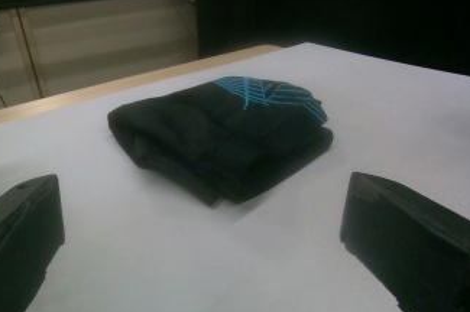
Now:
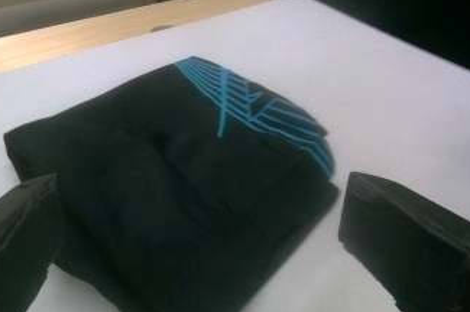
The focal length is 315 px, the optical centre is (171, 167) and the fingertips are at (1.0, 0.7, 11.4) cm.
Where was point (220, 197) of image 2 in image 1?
[245, 131]
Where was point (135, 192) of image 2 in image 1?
[191, 126]
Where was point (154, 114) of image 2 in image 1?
[200, 102]
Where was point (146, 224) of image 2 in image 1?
[199, 136]
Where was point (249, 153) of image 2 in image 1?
[264, 113]
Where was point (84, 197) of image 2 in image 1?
[161, 130]
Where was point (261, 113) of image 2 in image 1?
[272, 95]
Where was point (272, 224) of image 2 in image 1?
[281, 142]
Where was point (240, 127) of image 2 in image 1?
[258, 105]
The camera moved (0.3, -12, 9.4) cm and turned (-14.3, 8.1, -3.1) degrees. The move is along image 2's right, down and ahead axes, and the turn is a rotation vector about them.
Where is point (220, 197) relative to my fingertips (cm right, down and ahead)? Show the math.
In image 1: (245, 131)
Lens distortion: small
With the camera's turn undone = (245, 131) rotated by (14.3, -8.1, 3.1) degrees = (206, 52)
Shift in y = 52 - 197 = -145 px
Pixels from centre = 52 - 167 = -115 px
Depth = (focal length × move down - pixels from centre × move ahead) / shift = (315 × (-12) - (-115) × 9.4) / (-145) = (-3780 - (-1081)) / (-145) = -2699 / (-145) = 18.6 cm
Right of the camera = (x - centre x) × depth / focal length = (220 - 171) × 18.6 / 315 = 2.9 cm
Down from the camera = (y - centre y) × depth / focal length = (197 - 167) × 18.6 / 315 = 1.8 cm
From the fingertips = (right, down, depth) - fingertips = (2.9, 1.8, 18.6) - (1.0, 0.7, 11.4) = (1.9, 1.1, 7.2) cm
Between the fingers? no
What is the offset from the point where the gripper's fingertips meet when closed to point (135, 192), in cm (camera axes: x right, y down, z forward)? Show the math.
In image 1: (191, 126)
Lens distortion: small
With the camera's turn undone = (191, 126) rotated by (14.3, -8.1, 3.1) degrees = (151, 41)
Shift in y = 41 - 192 = -151 px
Pixels from centre = 41 - 167 = -126 px
Depth = (focal length × move down - pixels from centre × move ahead) / shift = (315 × (-12) - (-126) × 9.4) / (-151) = (-3780 - (-1184.4)) / (-151) = -2595.6 / (-151) = 17.2 cm
Right of the camera = (x - centre x) × depth / focal length = (135 - 171) × 17.2 / 315 = -2.0 cm
Down from the camera = (y - centre y) × depth / focal length = (192 - 167) × 17.2 / 315 = 1.4 cm
From the fingertips = (right, down, depth) - fingertips = (-2.0, 1.4, 17.2) - (1.0, 0.7, 11.4) = (-3.0, 0.7, 5.8) cm
Between the fingers? no
